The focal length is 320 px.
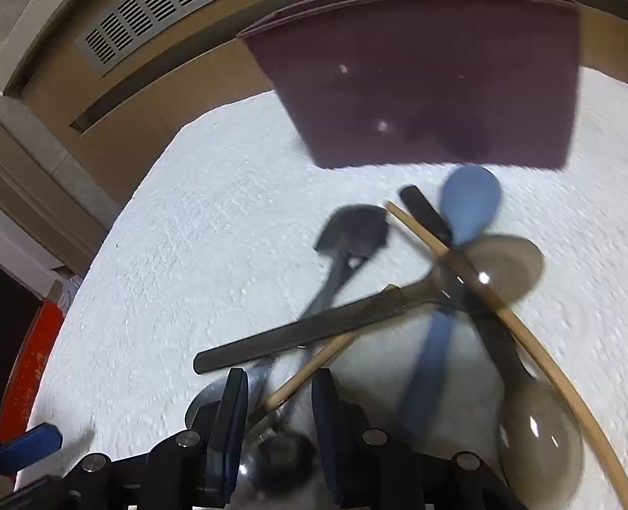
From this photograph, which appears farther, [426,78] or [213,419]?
[426,78]

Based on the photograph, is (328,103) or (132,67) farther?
(132,67)

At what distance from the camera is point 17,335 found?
1.09 metres

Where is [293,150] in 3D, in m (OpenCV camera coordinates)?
(-0.015, -0.082, 0.237)

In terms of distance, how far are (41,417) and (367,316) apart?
0.27 m

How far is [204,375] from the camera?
141 mm

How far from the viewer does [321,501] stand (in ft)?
0.29

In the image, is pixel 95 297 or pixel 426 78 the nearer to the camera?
pixel 426 78

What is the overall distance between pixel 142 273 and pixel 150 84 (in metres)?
0.29

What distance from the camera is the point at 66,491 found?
3.9cm

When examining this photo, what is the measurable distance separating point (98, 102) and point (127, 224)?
27.3 cm

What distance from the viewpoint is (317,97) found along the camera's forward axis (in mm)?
163

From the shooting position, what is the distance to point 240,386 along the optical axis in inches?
3.94

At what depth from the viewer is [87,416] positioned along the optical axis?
0.478ft

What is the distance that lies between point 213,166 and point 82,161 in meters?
0.40

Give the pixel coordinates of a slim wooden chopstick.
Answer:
(310, 368)

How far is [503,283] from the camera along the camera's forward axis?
10.5 centimetres

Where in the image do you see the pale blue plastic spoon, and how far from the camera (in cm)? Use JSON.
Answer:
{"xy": [471, 201], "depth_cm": 13.3}

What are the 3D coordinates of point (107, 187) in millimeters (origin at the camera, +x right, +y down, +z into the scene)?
(-396, -146, 514)
